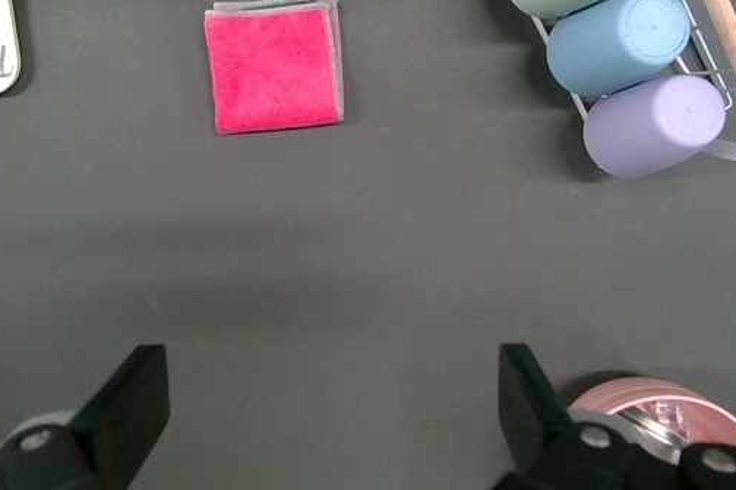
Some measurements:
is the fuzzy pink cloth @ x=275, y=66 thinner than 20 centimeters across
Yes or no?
yes
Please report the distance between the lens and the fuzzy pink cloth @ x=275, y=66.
53.4 centimeters
